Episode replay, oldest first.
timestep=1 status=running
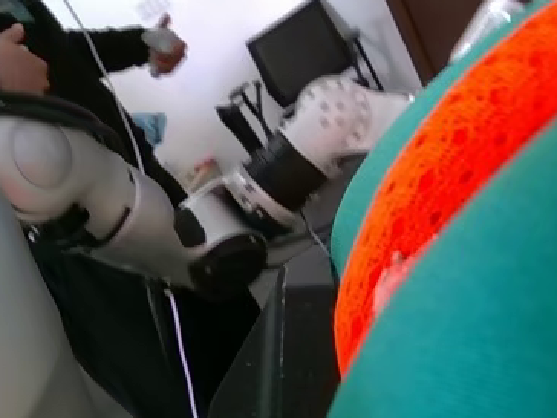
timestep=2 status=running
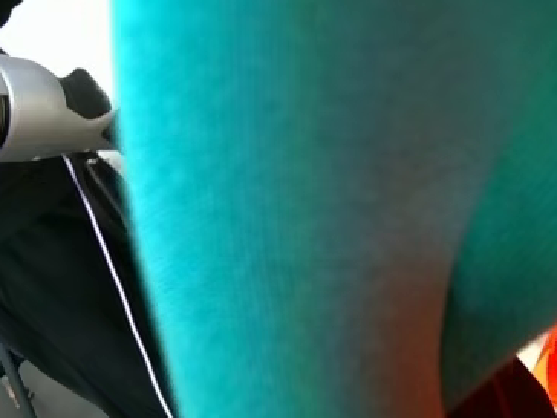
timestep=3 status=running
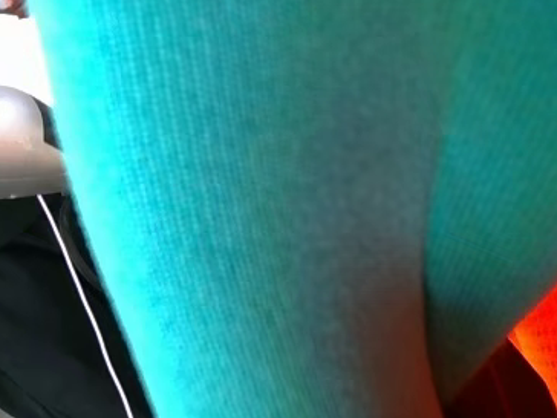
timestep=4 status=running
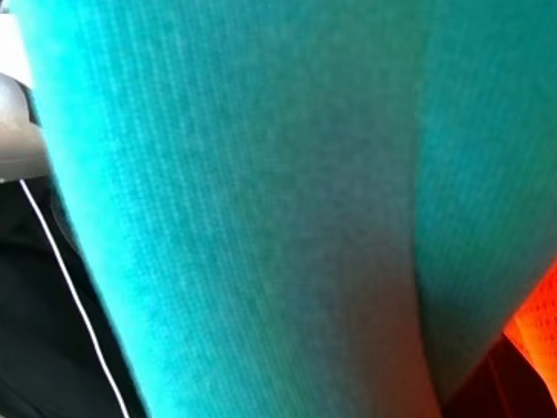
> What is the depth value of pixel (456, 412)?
2.5 inches
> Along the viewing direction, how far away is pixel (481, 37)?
2.0 inches
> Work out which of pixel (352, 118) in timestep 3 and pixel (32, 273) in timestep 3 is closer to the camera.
pixel (352, 118) in timestep 3
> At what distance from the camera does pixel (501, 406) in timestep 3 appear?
2.5 inches
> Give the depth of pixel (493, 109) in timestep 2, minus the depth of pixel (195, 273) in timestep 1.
-16.7 inches
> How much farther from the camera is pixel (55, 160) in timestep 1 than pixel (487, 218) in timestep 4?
13.1 inches
